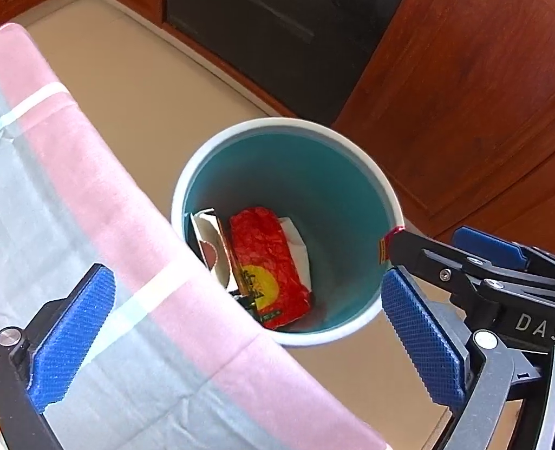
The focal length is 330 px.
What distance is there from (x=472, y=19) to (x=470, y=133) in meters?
0.209

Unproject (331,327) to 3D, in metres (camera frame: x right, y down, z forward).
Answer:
(0.050, 0.094, 0.293)

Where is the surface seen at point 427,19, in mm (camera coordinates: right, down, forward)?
(249, -311, 415)

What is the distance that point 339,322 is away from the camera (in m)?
0.302

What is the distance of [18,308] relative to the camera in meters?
0.171

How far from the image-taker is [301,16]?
55.8 centimetres

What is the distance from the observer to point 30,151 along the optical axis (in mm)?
211

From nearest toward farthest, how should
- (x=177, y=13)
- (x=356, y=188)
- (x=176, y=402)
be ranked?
(x=176, y=402) < (x=356, y=188) < (x=177, y=13)

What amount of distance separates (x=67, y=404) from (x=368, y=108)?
666 millimetres

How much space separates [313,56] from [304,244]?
0.385 m

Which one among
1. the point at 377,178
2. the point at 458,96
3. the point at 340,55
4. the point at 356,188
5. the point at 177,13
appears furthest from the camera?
the point at 177,13

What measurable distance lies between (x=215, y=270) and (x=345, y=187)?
182 millimetres

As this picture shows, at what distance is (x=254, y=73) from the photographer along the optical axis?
0.768 m

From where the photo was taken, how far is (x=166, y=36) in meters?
0.876

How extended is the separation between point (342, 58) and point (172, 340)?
1.912ft

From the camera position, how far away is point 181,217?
0.921 feet

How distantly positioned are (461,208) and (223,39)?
700 millimetres

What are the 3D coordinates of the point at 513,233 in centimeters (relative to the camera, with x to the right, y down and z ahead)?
(51.0, 3.8, 58.7)

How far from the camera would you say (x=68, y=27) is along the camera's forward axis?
2.812ft

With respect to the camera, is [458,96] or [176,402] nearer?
[176,402]

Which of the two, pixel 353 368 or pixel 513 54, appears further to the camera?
pixel 353 368

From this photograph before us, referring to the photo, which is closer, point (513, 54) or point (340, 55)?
point (513, 54)

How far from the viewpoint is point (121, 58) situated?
0.857m
